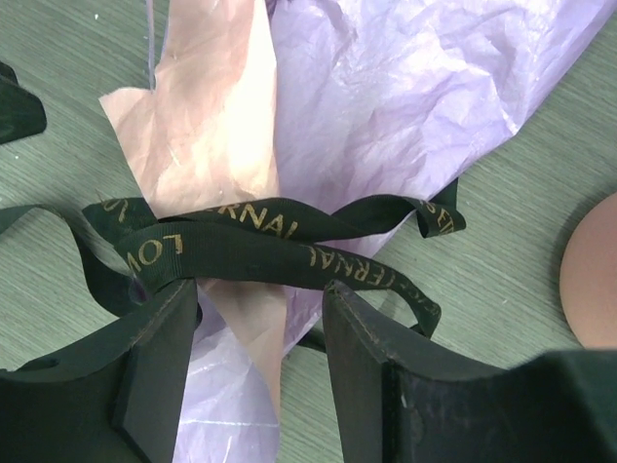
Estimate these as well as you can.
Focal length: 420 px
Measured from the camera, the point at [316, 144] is 10.0 in away.
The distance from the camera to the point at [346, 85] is 9.8 in.
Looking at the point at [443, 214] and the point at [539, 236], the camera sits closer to the point at [443, 214].
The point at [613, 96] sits 11.0 in from the camera.
